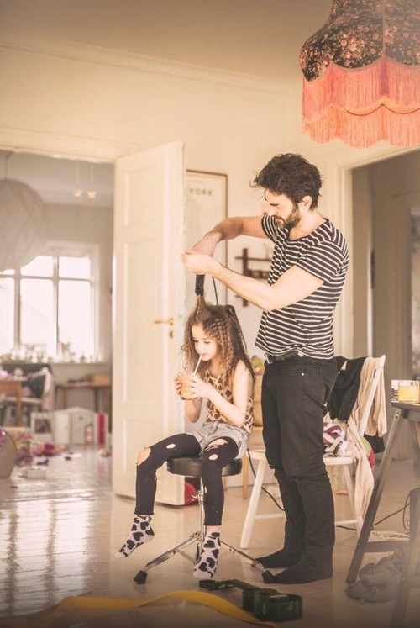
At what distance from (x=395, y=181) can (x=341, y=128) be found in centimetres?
370

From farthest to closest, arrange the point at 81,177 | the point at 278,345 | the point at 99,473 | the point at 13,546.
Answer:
the point at 81,177 > the point at 99,473 > the point at 13,546 > the point at 278,345

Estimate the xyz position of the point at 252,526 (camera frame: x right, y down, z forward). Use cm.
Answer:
(20, 102, 401)

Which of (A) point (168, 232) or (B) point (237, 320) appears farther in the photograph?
(A) point (168, 232)

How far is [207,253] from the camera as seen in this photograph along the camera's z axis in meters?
3.23

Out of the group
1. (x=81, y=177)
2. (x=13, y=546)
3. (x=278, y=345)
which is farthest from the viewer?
(x=81, y=177)

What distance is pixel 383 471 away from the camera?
3057 millimetres

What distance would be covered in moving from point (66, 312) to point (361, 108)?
7.78 metres

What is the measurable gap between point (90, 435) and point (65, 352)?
1946 mm

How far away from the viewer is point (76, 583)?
10.3 feet

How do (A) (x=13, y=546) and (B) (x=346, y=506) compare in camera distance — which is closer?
(A) (x=13, y=546)

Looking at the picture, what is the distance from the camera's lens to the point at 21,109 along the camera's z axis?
537 centimetres

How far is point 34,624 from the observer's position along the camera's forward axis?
2609 millimetres

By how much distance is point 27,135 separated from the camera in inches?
212

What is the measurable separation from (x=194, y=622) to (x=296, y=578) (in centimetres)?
57

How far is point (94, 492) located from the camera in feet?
18.4

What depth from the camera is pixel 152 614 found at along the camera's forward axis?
9.05ft

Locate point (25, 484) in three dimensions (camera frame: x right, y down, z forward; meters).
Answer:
(-1.32, 1.22, 5.97)

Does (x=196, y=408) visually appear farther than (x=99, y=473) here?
No

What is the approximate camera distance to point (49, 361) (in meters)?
10.5

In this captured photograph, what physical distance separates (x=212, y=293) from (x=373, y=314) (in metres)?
2.21

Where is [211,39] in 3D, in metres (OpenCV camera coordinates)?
(0.01, -1.77, 5.38)

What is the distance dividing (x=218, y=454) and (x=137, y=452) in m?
2.14
